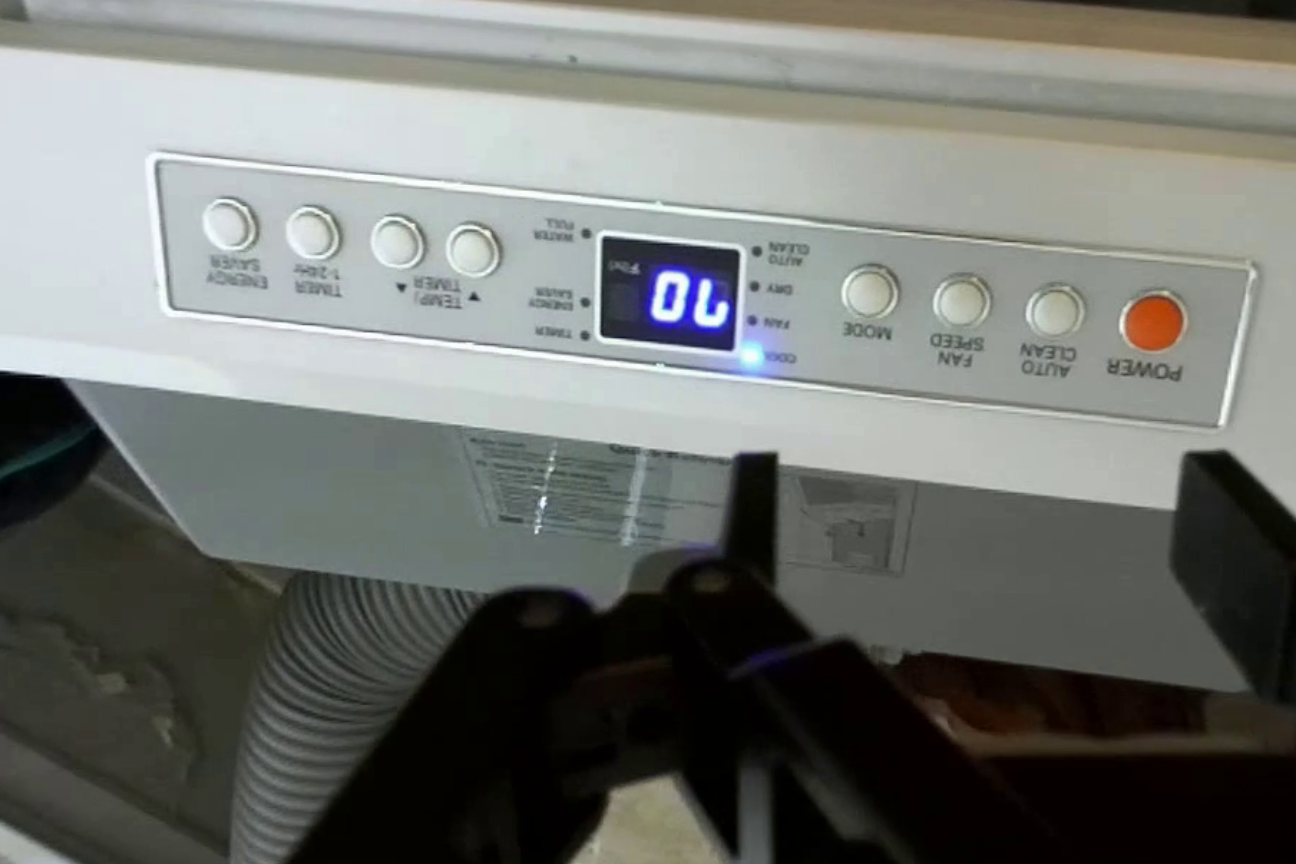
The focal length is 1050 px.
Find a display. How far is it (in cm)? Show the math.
Pixel: (668, 285)
Endpoints: (598, 286), (739, 300)
Size in pixels = sqrt((739 - 598)^2 + (300 - 286)^2) = 142 px
Actual size ≈ 4.1 cm
Distance = focal length * actual size / size in pixels = 1050 * 4.1 / 142 = 30.3 cm
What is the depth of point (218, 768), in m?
1.246
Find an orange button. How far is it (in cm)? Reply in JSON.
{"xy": [1153, 325], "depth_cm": 28.9}
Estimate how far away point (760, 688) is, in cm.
9.5
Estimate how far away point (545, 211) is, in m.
0.298
